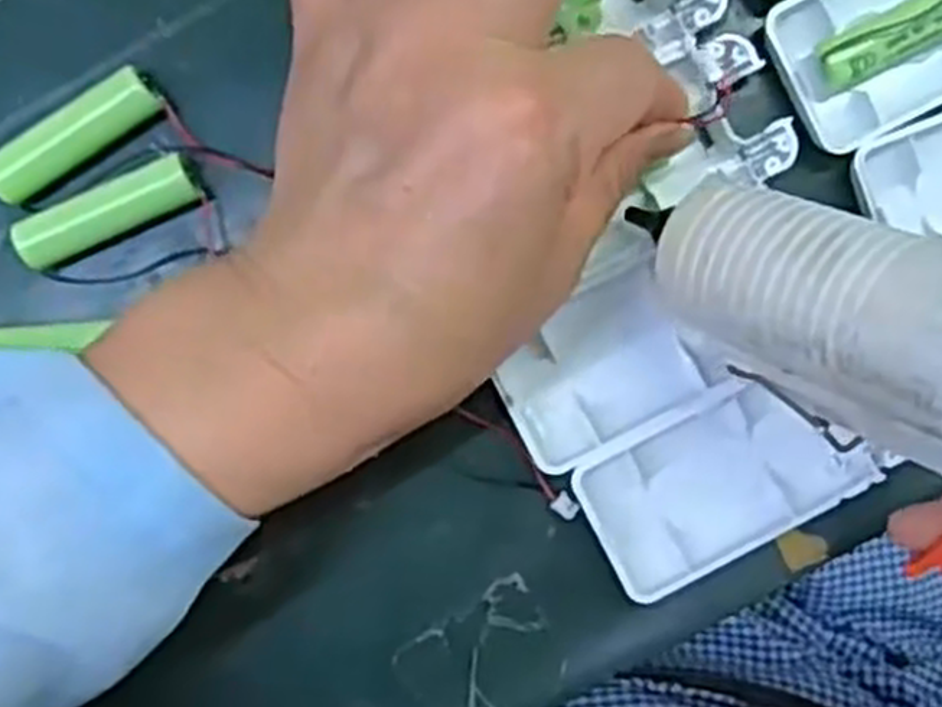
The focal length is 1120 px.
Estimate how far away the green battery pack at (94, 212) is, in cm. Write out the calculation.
Edges: (15, 253), (191, 174)
True size ≈ 5.3 cm
Size in the image = √((191 - 15)² + (253 - 174)²) = 193 px
Depth = focal length · true size / size in the image = 1120 · 5.3 / 193 = 30.8 cm
